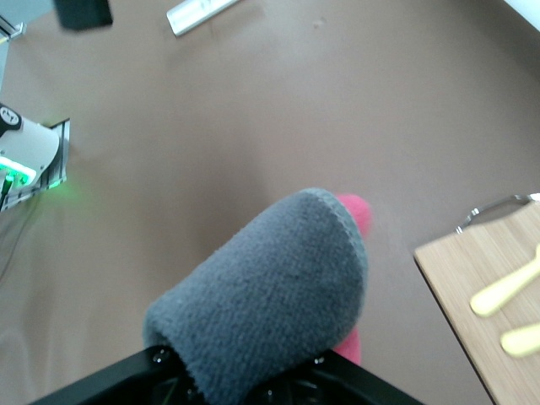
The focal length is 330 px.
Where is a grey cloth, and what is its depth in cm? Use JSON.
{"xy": [276, 297], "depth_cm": 10.1}
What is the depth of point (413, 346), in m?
0.396
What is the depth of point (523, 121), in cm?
46.2
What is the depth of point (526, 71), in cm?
49.0
